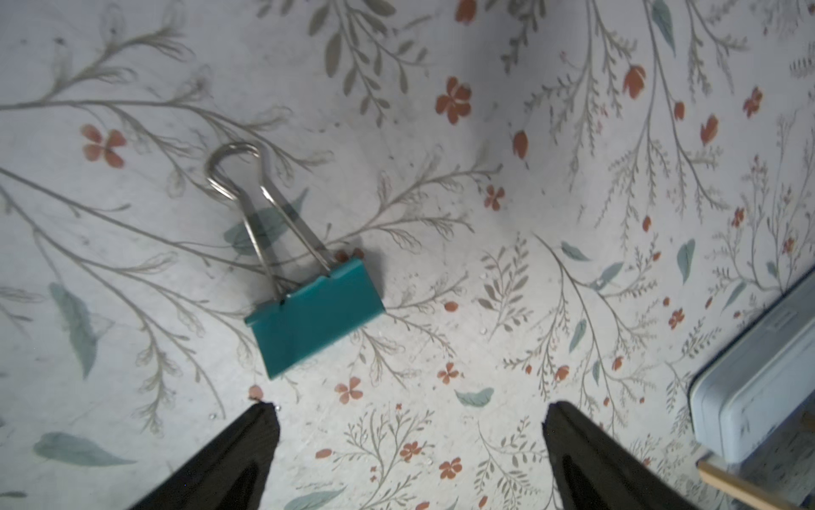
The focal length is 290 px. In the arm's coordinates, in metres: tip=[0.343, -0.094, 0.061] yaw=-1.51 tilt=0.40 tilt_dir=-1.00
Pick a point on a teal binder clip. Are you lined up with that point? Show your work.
Teal binder clip: at (295, 324)
Going straight down, the gripper lands at: (372, 338)
Gap right in the image ~ -0.033 m
Gap up in the image ~ 0.019 m
Image right, in the arm's axes = (cos(yaw), sin(yaw)) = (cos(-1.51), sin(-1.51)) = (0.061, -0.998)
Image up, in the arm's axes = (-sin(yaw), cos(yaw)) = (0.998, 0.061)
Move = gap right * image right + gap up * image up = -0.033 * (0.061, -0.998) + 0.019 * (0.998, 0.061) = (0.017, 0.034) m
New position = tip + move = (0.343, -0.094) + (0.017, 0.034) = (0.360, -0.060) m
Length of the move = sqrt(0.017**2 + 0.034**2) = 0.038 m
Lined up (within 0.02 m)? 0.038 >= 0.02, so no
